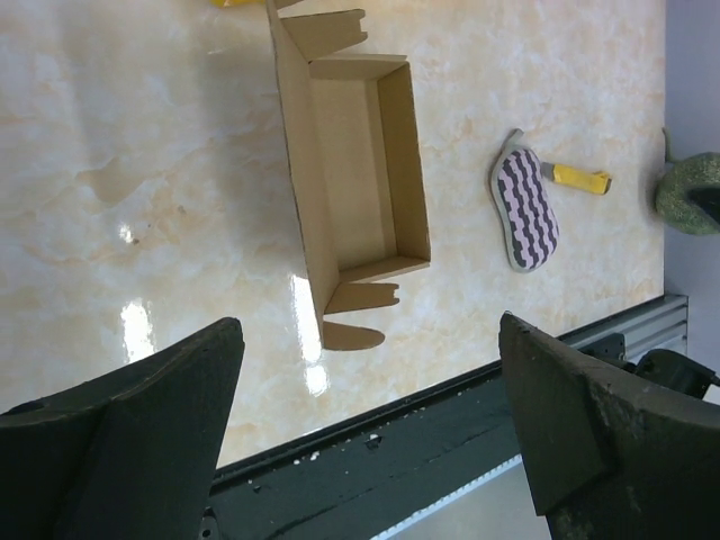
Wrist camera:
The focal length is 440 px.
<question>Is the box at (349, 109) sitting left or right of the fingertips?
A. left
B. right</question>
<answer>A</answer>
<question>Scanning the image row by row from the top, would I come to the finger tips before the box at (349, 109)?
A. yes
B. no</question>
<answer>B</answer>
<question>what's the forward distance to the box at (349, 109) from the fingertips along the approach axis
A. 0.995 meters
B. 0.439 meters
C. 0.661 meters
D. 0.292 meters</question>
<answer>D</answer>
